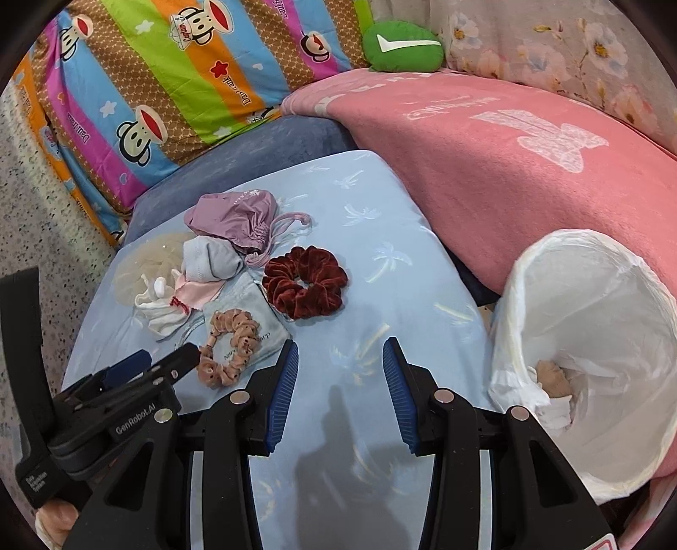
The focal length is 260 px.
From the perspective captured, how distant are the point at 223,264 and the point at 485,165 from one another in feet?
1.16

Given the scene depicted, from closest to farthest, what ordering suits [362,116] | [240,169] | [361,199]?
[361,199] → [362,116] → [240,169]

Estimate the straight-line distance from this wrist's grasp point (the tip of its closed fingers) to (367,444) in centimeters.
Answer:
7.1

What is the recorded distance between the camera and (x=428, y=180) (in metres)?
0.42

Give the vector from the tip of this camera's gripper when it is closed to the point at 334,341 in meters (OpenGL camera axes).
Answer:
(-0.005, -0.007, -0.072)

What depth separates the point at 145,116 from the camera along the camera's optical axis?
1.837 ft

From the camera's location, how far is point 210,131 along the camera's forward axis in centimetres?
75.2

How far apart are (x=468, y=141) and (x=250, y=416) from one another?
397mm

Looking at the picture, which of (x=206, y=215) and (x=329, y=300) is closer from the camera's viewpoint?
(x=329, y=300)

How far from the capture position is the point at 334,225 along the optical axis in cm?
29.4

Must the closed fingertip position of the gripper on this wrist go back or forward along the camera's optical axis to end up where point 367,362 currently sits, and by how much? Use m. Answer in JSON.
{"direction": "forward", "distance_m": 0.055}

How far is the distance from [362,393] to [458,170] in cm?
34.8

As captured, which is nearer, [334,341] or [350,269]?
[334,341]

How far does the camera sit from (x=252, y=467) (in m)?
0.15

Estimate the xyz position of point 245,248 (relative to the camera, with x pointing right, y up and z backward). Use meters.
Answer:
(-0.108, 0.041, -0.283)

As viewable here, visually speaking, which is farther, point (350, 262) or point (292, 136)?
point (292, 136)

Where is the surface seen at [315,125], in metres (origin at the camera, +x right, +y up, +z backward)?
(-0.072, 0.453, -0.645)

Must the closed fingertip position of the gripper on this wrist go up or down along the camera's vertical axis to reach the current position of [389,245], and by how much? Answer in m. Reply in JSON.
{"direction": "up", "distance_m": 0.076}

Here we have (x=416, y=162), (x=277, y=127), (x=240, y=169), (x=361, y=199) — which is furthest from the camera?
(x=277, y=127)

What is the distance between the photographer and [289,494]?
0.13 meters

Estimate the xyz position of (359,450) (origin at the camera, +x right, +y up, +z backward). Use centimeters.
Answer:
(1.2, -10.7, -14.5)

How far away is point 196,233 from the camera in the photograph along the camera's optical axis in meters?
0.31

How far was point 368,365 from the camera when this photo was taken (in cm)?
18.2

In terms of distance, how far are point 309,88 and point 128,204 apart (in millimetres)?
817

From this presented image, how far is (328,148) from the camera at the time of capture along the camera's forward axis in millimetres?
653

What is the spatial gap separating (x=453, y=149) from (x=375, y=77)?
68.7 cm

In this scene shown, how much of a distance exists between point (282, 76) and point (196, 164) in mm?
464
